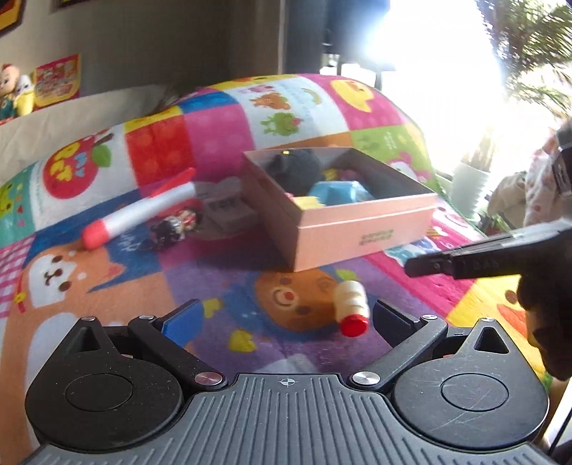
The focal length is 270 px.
Say the depth of the open pink box at (x=357, y=229). Report lengths in cm.
It's about 26.3 centimetres away.
Say the depth of the red cap at (x=354, y=326). Report lengths in cm.
It's about 18.0 centimetres away.
Say the depth of the spot at pixel (x=319, y=326). Report lengths in cm.
It's about 20.5 centimetres away.
Say the depth of the spot at pixel (x=312, y=306). Report lengths in cm.
It's about 22.4 centimetres away.
